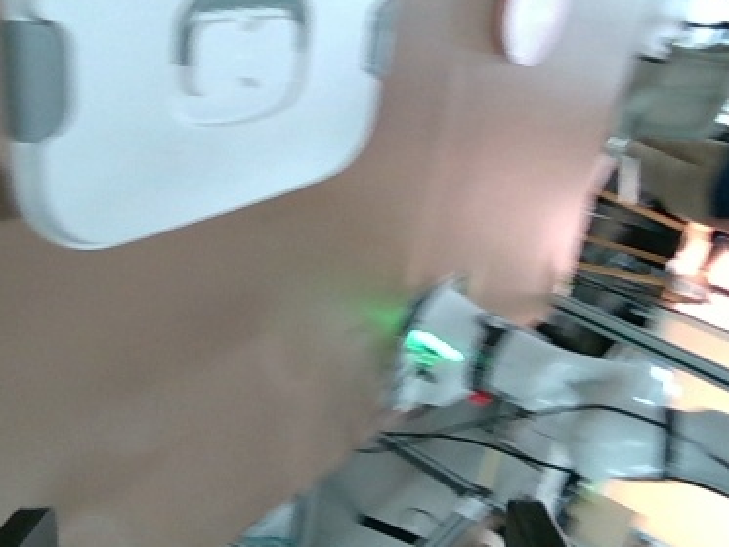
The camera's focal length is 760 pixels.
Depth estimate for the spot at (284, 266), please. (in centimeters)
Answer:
91 cm, roughly.
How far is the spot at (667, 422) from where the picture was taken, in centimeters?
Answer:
The depth is 105 cm.
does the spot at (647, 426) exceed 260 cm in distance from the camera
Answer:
no
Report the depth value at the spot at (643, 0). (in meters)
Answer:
Depth: 1.59 m.
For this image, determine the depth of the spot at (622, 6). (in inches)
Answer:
It's about 59 in away.
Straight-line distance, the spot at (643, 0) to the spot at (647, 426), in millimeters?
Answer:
Somewhere around 969 mm.
